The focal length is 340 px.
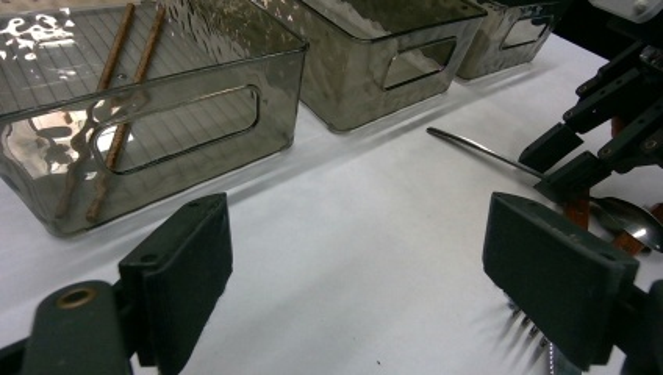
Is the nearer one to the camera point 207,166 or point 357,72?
point 207,166

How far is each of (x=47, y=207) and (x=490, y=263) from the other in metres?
0.18

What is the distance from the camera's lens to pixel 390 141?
26.9 centimetres

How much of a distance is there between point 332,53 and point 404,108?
103mm

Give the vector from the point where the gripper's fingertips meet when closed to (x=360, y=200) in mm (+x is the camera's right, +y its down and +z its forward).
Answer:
(9, 2, 110)

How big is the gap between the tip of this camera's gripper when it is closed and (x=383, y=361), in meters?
0.09

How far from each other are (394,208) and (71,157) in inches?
6.88

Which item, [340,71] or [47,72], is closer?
[340,71]

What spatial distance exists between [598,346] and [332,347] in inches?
4.53

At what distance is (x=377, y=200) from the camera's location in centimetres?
22.5

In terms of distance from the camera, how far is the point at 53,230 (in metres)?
0.16

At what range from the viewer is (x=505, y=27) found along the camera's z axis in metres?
0.32

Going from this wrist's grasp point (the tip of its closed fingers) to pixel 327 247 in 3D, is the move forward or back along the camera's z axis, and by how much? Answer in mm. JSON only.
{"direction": "forward", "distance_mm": 82}

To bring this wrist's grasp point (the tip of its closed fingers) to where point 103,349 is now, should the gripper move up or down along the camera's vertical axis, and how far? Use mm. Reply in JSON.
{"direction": "down", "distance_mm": 17}

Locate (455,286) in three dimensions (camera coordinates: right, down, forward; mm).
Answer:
(71, 56, 191)

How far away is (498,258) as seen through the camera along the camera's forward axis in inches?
3.55

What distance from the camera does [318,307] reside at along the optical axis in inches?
6.70

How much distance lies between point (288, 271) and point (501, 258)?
4.59 inches

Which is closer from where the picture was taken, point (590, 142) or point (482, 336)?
point (482, 336)

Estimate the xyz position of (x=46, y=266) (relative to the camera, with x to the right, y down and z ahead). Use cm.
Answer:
(-13.6, 3.8, 16.0)

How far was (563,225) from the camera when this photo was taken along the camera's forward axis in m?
0.07

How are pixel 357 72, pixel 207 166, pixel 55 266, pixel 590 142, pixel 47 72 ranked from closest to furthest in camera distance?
pixel 55 266 → pixel 207 166 → pixel 357 72 → pixel 47 72 → pixel 590 142

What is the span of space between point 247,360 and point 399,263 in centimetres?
9.5

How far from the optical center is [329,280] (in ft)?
0.59

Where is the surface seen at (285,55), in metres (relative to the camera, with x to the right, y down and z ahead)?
(-0.024, -0.071, 0.181)

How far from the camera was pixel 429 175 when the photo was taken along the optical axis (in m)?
0.25

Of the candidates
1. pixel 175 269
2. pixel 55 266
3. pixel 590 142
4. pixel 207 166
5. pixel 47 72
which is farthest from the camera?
pixel 590 142
